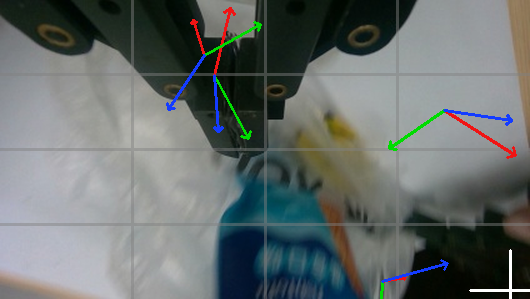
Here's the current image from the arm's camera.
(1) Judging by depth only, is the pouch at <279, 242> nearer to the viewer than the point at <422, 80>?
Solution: Yes.
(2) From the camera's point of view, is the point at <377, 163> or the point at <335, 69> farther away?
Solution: The point at <377, 163>.
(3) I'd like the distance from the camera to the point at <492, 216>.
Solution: 241 millimeters.
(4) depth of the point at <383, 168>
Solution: 253 millimeters.
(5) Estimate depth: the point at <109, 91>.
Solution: 180 millimeters.
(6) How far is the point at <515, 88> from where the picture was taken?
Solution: 211 millimeters.
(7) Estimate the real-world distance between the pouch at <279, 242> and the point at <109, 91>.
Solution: 147 millimeters.
